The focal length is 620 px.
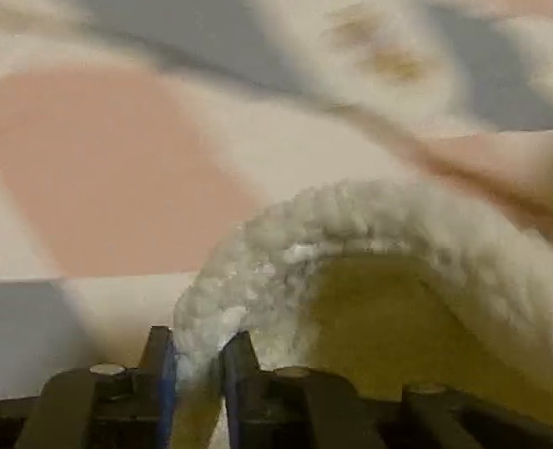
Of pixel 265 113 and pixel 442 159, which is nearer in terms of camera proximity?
pixel 265 113

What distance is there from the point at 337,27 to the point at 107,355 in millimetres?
274

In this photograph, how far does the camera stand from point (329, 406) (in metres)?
0.094

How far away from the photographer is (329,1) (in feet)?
1.404

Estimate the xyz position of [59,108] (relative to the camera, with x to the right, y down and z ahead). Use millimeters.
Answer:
(-117, -63, 320)

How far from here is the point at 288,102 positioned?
39.2 centimetres

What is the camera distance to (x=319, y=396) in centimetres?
9.7

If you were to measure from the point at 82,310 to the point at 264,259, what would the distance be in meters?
0.187

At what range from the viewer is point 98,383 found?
0.100m

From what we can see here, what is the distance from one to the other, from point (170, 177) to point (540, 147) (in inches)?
13.54

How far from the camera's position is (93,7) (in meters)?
0.353

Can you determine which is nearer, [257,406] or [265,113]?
[257,406]

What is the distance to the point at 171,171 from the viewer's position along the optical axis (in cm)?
33.7

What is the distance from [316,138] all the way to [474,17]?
0.228 m

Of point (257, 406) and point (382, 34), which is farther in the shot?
point (382, 34)

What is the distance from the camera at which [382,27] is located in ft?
1.459

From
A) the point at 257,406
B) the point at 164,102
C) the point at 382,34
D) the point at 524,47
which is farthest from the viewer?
the point at 524,47

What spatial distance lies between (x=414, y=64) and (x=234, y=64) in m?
0.150

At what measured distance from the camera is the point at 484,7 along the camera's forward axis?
0.520 meters

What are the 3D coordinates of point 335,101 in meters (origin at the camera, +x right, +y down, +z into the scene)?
(0.040, -0.082, 0.410)

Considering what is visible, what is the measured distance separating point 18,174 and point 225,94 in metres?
0.134

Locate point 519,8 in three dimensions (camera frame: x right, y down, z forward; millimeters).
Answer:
(242, -205, 550)

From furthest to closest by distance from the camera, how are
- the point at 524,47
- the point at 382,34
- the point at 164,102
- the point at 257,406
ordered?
1. the point at 524,47
2. the point at 382,34
3. the point at 164,102
4. the point at 257,406
